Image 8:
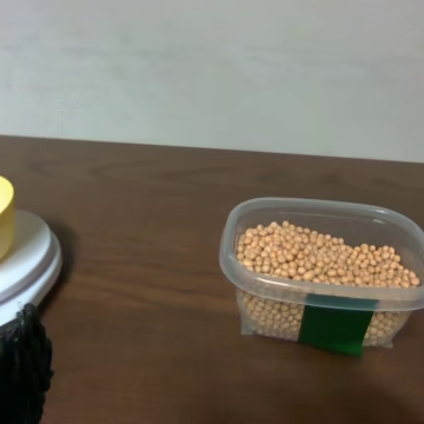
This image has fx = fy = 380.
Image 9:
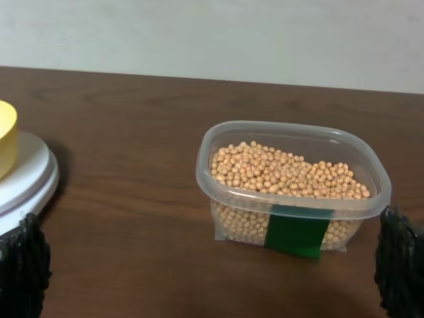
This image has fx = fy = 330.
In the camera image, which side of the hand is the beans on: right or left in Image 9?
right

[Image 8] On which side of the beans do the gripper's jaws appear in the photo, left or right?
left

